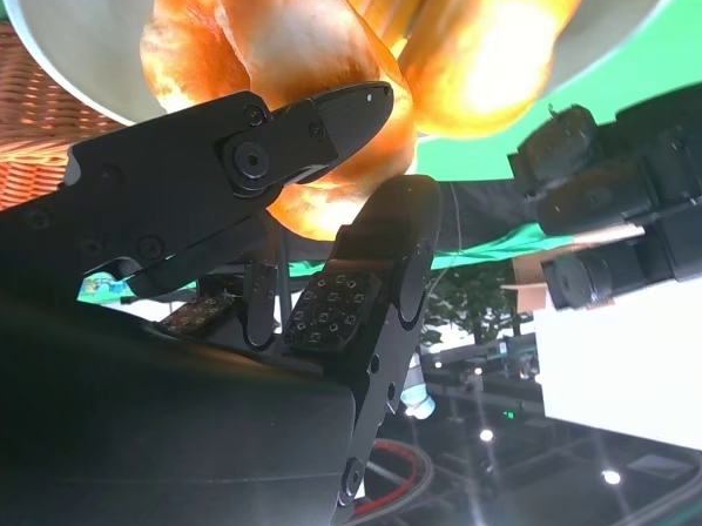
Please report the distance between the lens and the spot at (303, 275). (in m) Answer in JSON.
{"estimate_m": 1.049}
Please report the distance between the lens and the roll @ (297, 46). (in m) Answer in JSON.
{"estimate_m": 0.105}
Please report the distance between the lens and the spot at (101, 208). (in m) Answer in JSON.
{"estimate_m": 0.067}
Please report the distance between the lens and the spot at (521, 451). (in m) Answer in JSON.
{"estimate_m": 4.161}
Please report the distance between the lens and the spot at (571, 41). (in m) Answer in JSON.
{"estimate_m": 0.182}
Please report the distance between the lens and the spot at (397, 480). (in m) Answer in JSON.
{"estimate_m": 4.219}
